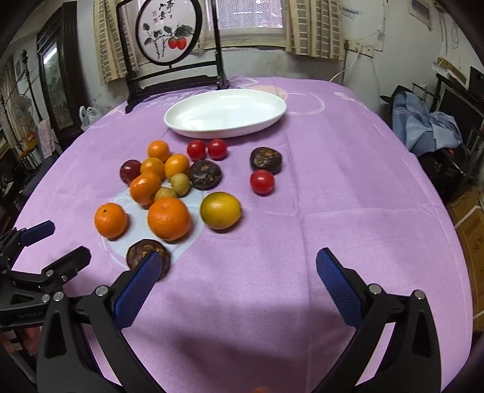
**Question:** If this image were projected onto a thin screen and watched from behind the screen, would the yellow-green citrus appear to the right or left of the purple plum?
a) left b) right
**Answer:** a) left

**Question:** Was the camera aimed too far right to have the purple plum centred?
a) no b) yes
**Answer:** b) yes

